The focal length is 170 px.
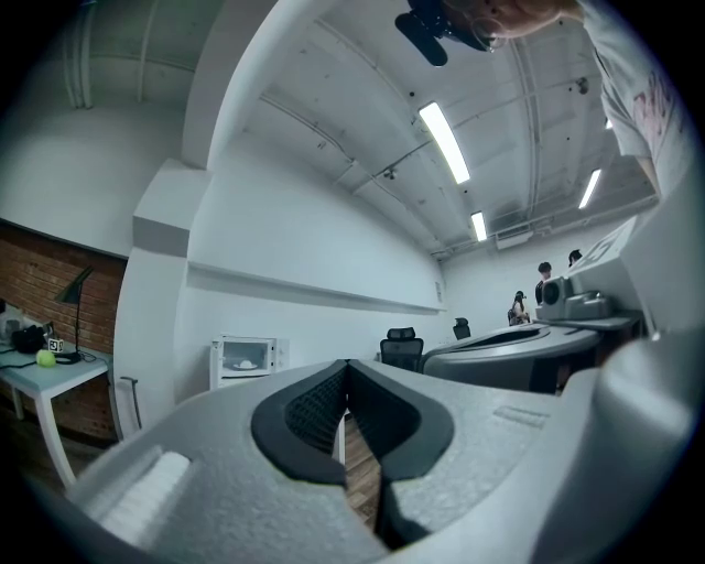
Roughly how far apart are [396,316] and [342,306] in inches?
48.05

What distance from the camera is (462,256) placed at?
4.711m

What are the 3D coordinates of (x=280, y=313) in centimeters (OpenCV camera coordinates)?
(-64.0, 31.0, 142.5)

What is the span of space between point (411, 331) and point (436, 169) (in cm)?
243.1

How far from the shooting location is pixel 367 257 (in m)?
2.308

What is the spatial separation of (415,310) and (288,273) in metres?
2.842

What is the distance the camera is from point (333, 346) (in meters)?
1.739

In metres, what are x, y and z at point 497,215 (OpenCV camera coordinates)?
(3.655, -1.601, 3.212)

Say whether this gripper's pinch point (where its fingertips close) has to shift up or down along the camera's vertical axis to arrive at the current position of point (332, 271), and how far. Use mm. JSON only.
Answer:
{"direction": "up", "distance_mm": 137}

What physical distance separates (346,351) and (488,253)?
5063mm

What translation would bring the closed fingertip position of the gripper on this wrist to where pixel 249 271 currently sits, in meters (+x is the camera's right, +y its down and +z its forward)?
(-0.790, -0.113, 1.058)

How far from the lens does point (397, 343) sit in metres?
1.949

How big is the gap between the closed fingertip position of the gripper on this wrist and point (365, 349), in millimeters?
2156

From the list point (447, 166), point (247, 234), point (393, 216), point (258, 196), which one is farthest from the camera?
point (393, 216)

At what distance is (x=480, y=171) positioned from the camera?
220.7 centimetres

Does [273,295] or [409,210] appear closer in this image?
[273,295]

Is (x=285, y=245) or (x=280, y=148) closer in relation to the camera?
(x=285, y=245)

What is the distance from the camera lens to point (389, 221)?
3.131m

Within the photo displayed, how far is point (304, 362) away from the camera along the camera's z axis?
1460mm

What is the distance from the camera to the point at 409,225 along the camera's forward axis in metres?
3.404

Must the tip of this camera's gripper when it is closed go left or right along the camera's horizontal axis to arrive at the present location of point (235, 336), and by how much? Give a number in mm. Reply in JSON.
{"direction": "left", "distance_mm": 695}

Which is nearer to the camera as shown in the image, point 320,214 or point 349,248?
point 320,214

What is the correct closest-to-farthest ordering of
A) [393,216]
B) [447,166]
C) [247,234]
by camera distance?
[247,234] < [447,166] < [393,216]

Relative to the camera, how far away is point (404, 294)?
9.302ft

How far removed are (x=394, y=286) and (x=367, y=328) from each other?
0.868m

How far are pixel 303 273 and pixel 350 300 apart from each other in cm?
79.6

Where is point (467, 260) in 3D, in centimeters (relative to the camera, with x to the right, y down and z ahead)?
(364.5, -58.8, 456.9)
